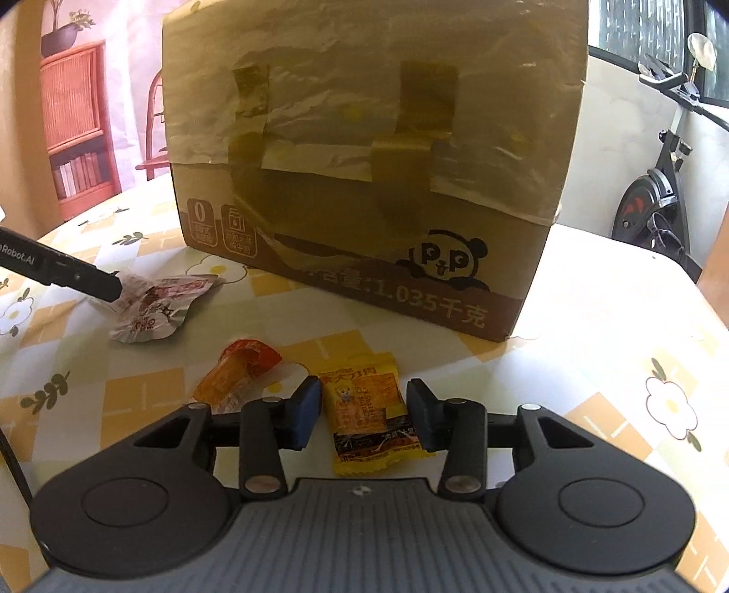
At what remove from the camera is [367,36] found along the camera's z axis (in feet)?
0.44

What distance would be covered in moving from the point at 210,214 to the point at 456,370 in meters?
0.22

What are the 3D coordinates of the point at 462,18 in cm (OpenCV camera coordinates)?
(4.7, -13.0, 11.0)

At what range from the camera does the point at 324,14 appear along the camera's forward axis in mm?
132

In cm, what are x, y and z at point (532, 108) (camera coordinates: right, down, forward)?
(7.9, -8.9, 12.3)

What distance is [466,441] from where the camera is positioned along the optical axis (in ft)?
0.24

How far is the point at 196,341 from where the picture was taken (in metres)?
0.20

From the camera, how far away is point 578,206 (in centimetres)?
134.5

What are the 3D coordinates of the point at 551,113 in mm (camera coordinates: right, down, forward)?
(88, -87, 121)

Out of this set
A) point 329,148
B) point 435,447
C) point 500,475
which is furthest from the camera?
point 329,148

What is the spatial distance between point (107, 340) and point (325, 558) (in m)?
0.23

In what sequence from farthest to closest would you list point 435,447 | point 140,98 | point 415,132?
point 140,98, point 415,132, point 435,447

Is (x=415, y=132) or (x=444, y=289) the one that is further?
(x=444, y=289)

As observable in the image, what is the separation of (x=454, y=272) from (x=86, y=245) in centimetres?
40.4

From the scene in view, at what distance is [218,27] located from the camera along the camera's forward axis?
0.510 ft

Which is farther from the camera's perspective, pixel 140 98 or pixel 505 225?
pixel 140 98

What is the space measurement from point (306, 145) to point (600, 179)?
162.9 centimetres

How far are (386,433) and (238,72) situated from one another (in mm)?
221

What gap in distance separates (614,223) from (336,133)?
1.57 m

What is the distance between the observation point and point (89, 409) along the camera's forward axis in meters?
0.14

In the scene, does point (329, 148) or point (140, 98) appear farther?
point (140, 98)

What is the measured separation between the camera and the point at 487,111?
0.13 meters

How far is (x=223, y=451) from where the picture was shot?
0.422 ft
